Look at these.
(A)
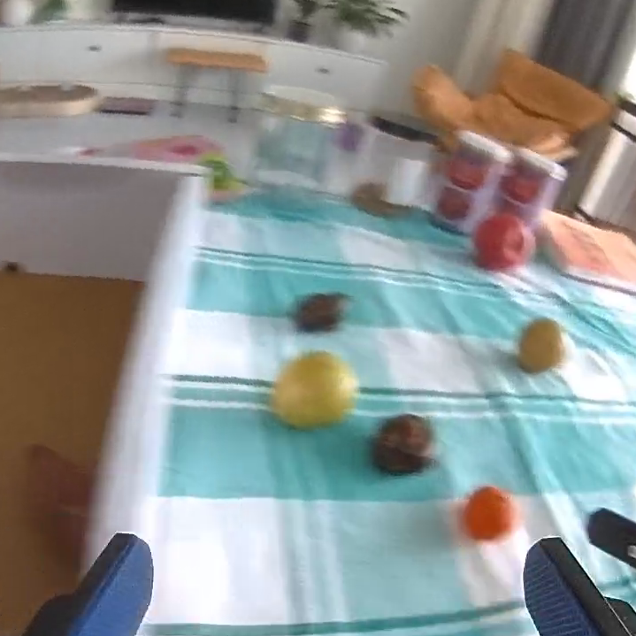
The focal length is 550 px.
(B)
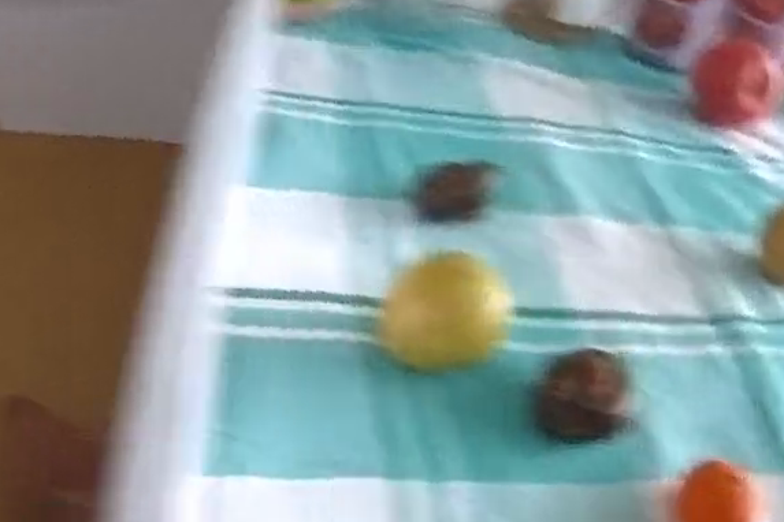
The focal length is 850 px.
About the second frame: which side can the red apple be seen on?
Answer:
Right
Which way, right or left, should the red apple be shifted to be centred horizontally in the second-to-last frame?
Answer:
Left
